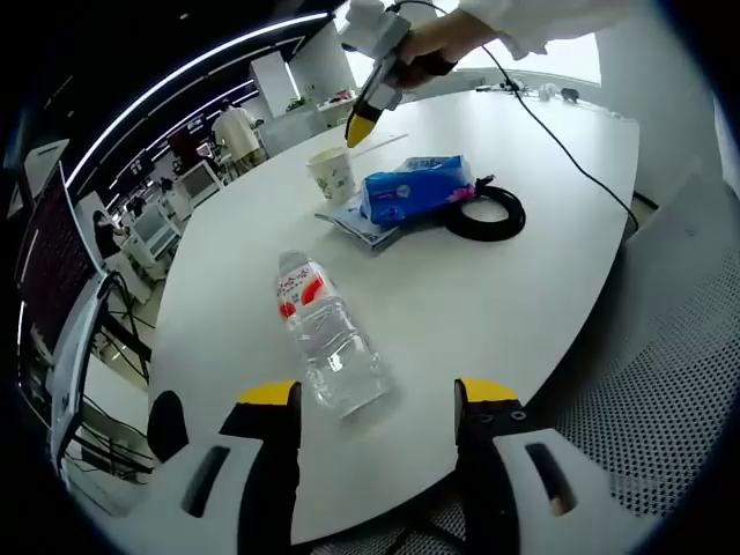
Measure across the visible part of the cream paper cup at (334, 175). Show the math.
Real size: about 6.2 cm
Opposite edges: (316, 185), (352, 167)
Apparent size = sqrt((352 - 316)^2 + (185 - 167)^2) = 40 px
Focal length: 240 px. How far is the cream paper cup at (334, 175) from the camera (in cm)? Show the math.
Depth = focal length * real size / apparent size = 240 * 6.2 / 40 = 37.2 cm
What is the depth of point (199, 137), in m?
2.174
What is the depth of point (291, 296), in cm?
17.9
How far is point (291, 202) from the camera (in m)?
0.455
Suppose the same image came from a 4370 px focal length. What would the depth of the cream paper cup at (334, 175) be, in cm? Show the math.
Depth = focal length * real size / apparent size = 4370 * 6.2 / 40 = 677.4 cm
